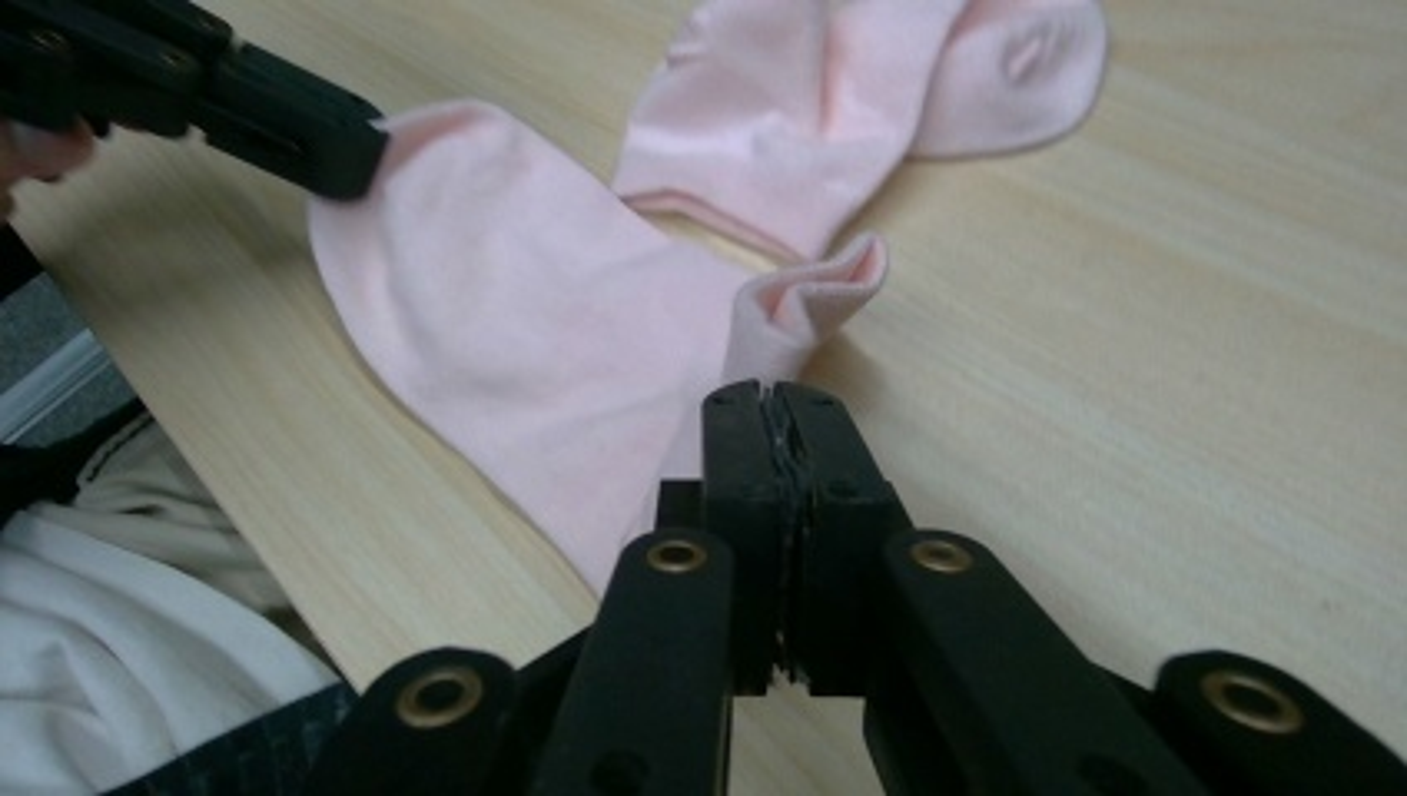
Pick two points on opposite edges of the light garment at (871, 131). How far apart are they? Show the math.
Actual span ≈ 11.7 cm
Endpoints: (628, 131), (1066, 131)
Span in pixels = 1066 - 628 = 438 px
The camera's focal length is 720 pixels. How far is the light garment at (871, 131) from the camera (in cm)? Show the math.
Depth = focal length × actual span / span in pixels = 720 × 11.7 / 438 = 19.2 cm
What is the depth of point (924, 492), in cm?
14.9
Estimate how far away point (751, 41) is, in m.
0.190
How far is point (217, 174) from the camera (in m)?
0.246
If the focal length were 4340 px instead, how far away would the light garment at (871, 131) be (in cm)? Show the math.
Depth = focal length × actual span / span in pixels = 4340 × 11.7 / 438 = 115.9 cm
